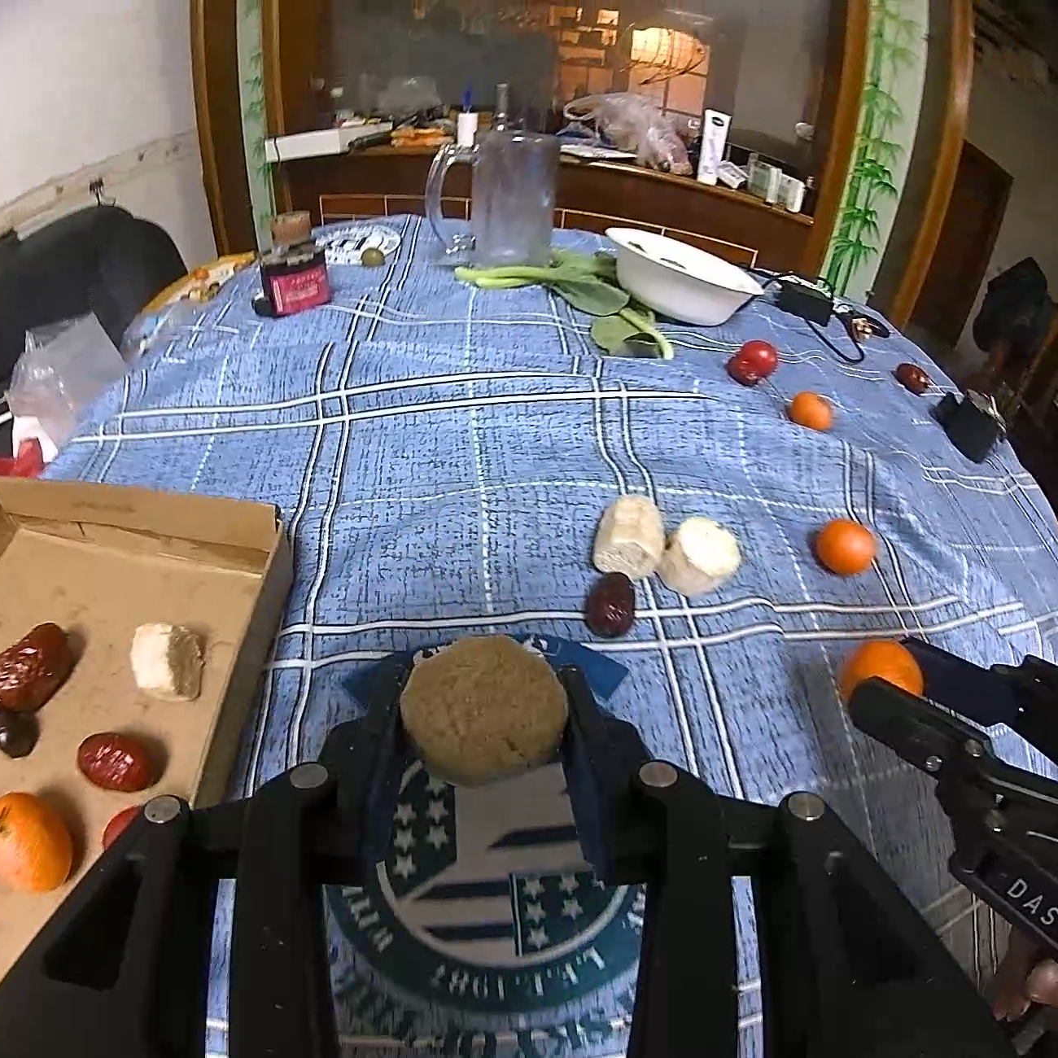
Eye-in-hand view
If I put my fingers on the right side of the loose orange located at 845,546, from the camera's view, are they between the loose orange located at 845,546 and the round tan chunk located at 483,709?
no
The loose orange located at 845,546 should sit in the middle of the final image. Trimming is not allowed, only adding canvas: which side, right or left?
right
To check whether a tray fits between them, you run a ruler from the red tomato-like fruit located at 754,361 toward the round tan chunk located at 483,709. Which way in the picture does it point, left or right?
left
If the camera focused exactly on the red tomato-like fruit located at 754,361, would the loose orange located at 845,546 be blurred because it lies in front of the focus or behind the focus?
in front of the focus
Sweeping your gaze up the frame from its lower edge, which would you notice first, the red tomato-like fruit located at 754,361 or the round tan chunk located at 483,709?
the round tan chunk
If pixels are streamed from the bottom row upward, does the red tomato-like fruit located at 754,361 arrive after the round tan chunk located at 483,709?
yes
